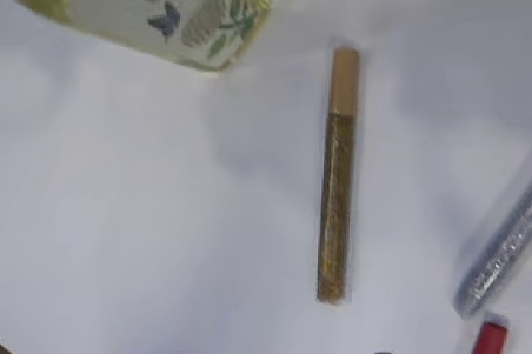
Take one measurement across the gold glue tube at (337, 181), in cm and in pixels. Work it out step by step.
Real size ≈ 13.2 cm
Edge pixels: (329, 302), (346, 47)
Size in pixels = √((346 - 329)² + (302 - 47)²) = 256 px
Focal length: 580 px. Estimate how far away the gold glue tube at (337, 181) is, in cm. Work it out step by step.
Depth = focal length × real size / size in pixels = 580 × 13.2 / 256 = 29.9 cm
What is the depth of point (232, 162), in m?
0.34
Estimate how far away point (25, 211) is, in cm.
41.9
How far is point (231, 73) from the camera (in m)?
0.33
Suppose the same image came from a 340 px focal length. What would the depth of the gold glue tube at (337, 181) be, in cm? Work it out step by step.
Depth = focal length × real size / size in pixels = 340 × 13.2 / 256 = 17.5 cm
